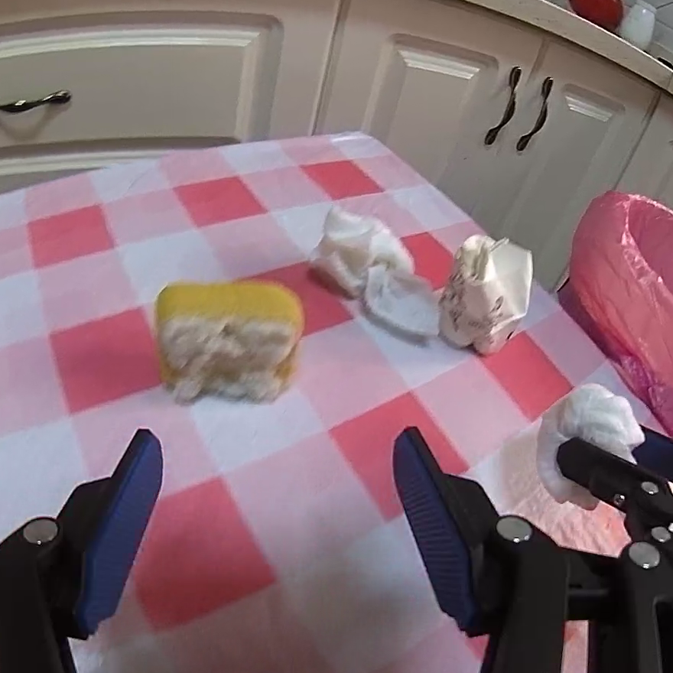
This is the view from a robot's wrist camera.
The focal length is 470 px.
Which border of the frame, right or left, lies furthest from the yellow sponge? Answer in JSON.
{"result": "right"}
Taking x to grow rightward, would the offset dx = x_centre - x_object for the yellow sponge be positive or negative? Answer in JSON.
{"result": "positive"}
